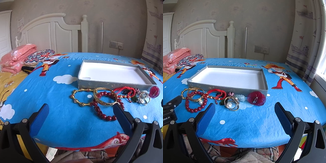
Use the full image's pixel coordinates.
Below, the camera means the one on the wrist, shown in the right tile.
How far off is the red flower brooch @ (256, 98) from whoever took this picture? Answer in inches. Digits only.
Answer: 7.6
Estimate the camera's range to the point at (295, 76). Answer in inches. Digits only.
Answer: 15.5
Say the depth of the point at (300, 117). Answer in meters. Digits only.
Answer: 0.159
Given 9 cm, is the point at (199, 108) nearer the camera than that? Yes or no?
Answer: no
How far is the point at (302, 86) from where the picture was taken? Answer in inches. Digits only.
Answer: 11.9
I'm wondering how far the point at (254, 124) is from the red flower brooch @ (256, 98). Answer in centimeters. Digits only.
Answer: 6.5
